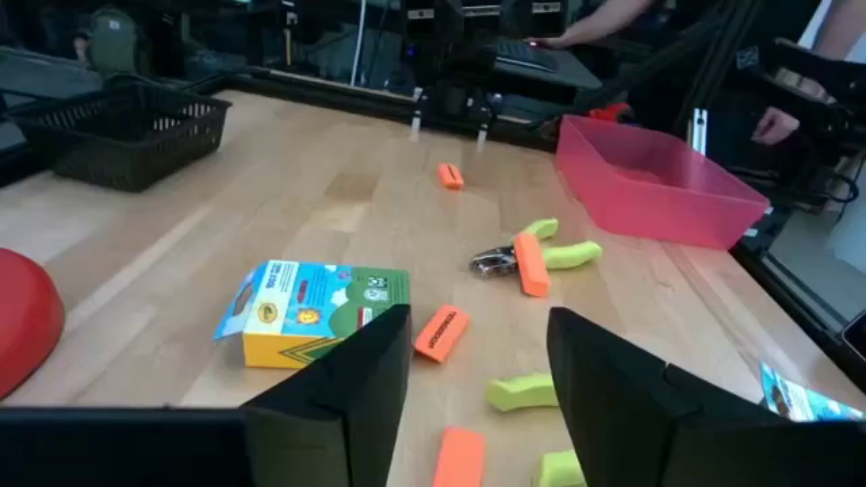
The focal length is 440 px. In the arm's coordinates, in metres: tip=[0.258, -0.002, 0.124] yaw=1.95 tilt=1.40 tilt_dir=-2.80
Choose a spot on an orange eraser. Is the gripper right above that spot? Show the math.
Orange eraser: pixel (443, 330)
Going straight down, the gripper lands: below the image
Offset right in the image ≈ 0.019 m
Offset up in the image ≈ 0.147 m
Image right, in the arm's axes = (cos(yaw), sin(yaw)) = (cos(1.95), sin(1.95)) = (-0.370, 0.929)
Image up, in the arm's axes = (-sin(yaw), cos(yaw)) = (-0.929, -0.370)
Move = offset right · image right + offset up · image up = 0.019 · (-0.370, 0.929) + 0.147 · (-0.929, -0.370) = (-0.144, -0.037) m
Target = tip + move = (0.258, -0.002) + (-0.144, -0.037) = (0.114, -0.039) m
Length of the move = √((-0.144)² + (-0.037)²) = 0.149 m
Lined up (within 0.02 m)? 0.149 ≥ 0.02, so no
